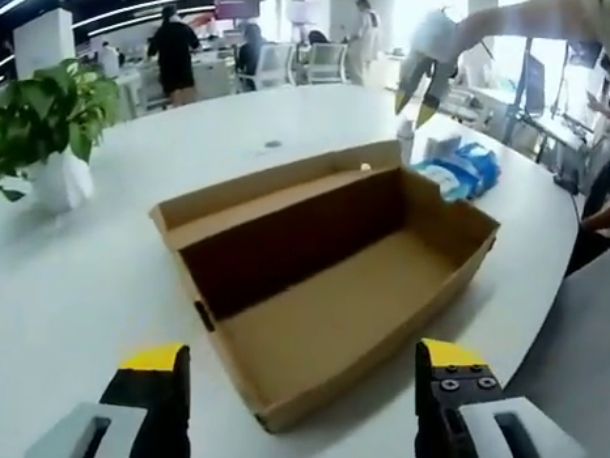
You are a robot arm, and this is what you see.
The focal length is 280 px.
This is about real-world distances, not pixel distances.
Prompt: dist point (447, 401) to point (466, 210)?
Response: approx. 10.5 in

Prompt: does point (466, 210) sit closer to the lens than point (189, 0) does
Response: yes

Prompt: Say which is nearer to the lens: point (270, 308) or point (269, 47).
Response: point (270, 308)

Prompt: Find the distance between point (373, 442) and the camera.
Response: approx. 6.7 in

Prompt: What's the depth of point (447, 401) in this frame?
Response: approx. 2.5 in

Prompt: Tell me the distance between point (269, 47) and point (270, 308).
Response: approx. 105.2 in

